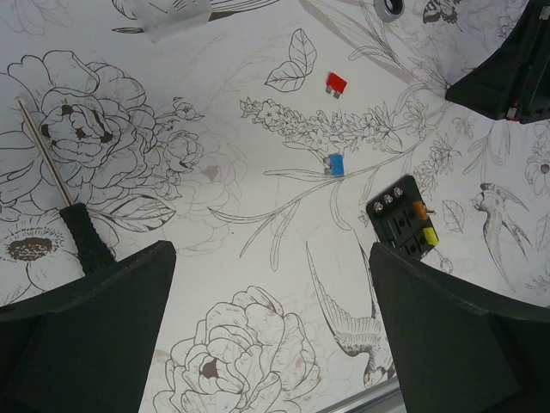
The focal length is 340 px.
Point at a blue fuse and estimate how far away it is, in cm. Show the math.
Pixel: (335, 161)
Edges: (334, 154), (334, 175)
Span in pixels = 175 - 154 = 21 px
Actual span ≈ 2.0 cm
Depth = focal length × actual span / span in pixels = 340 × 2.0 / 21 = 32.4 cm
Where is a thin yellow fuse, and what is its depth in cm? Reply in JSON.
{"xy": [430, 236], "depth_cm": 33.3}
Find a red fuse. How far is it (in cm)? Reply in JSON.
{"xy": [337, 83], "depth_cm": 31.4}
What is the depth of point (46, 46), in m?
0.217
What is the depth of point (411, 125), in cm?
36.1
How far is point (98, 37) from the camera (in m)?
0.230
